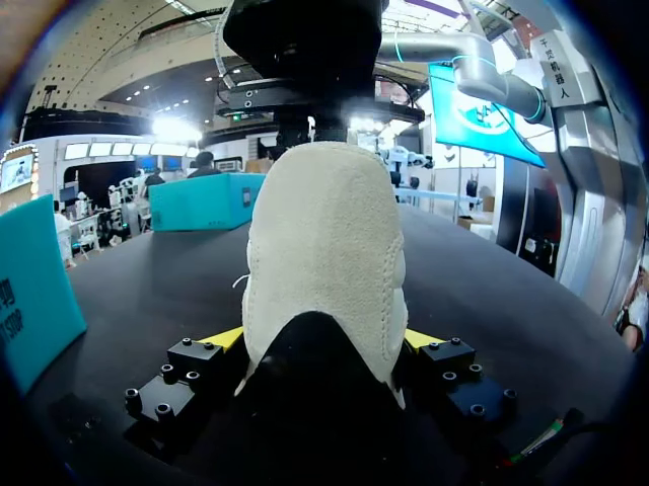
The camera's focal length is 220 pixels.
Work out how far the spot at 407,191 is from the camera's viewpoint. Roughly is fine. Close to 2.38 m.
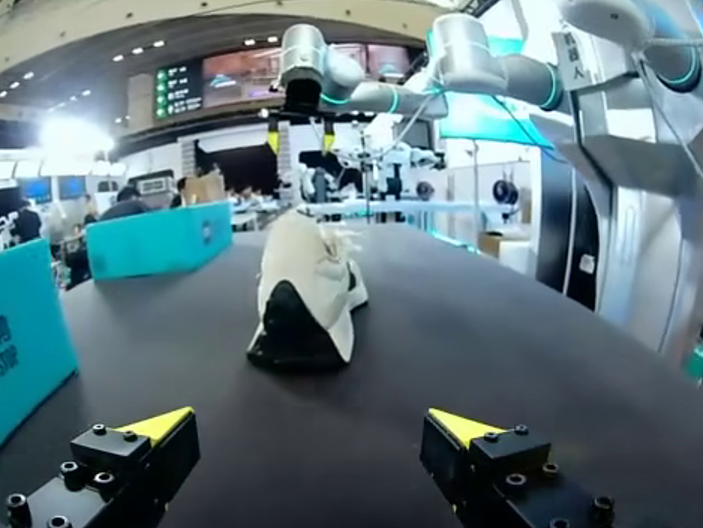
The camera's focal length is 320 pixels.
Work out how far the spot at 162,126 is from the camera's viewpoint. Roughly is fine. Close to 5.22 m.
